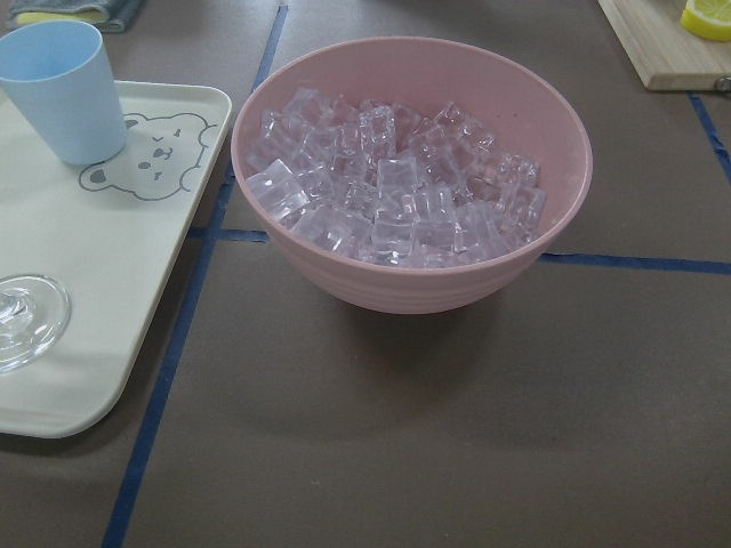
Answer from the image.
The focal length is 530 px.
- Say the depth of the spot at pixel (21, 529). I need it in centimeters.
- Its depth is about 26 centimetres.
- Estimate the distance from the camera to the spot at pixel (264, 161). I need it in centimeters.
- I'd say 30 centimetres.
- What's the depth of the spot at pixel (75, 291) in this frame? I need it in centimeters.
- Estimated at 35 centimetres.
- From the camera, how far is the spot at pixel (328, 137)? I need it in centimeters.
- I'd estimate 34 centimetres.
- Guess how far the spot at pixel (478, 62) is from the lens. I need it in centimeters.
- About 35 centimetres from the camera.
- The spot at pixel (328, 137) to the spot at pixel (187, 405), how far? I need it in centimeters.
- Close to 18 centimetres.
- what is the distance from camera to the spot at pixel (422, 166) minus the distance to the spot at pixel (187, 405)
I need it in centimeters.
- 5 centimetres farther.
